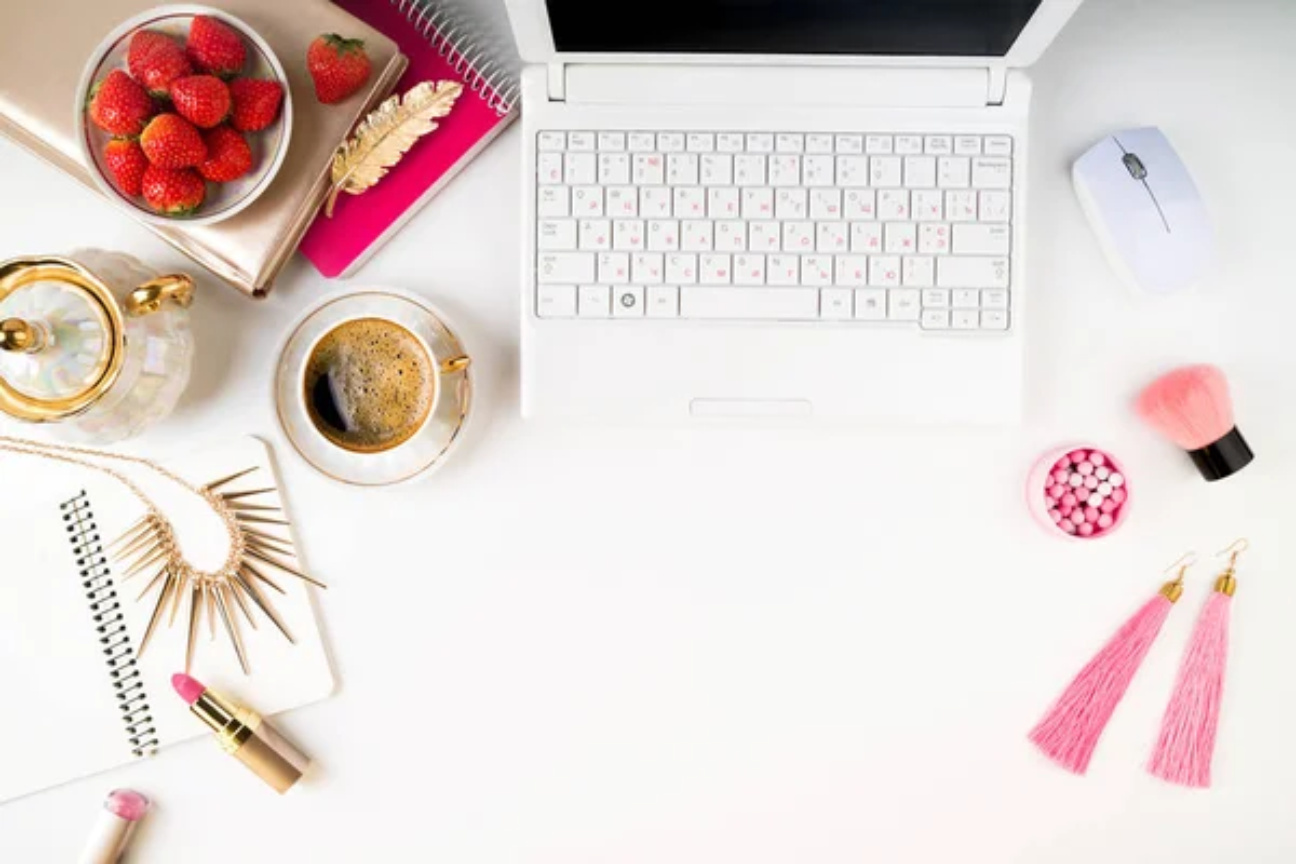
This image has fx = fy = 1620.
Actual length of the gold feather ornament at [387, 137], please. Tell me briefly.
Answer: Approximately 3.7 in.
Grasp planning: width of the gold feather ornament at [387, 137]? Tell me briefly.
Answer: Close to 1.1 in.
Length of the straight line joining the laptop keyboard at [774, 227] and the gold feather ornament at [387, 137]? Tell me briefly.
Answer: Just about 8.1 in.
